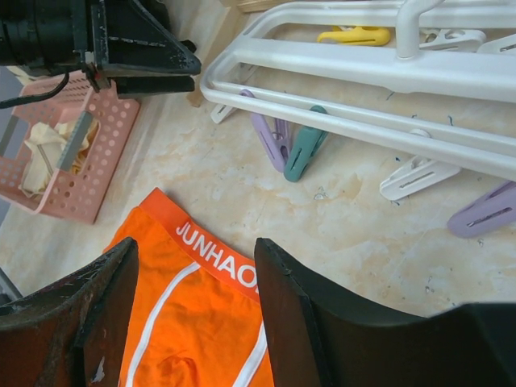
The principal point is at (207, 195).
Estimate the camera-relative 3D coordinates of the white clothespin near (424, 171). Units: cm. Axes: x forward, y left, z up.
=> (21.9, -13.7, 1.6)
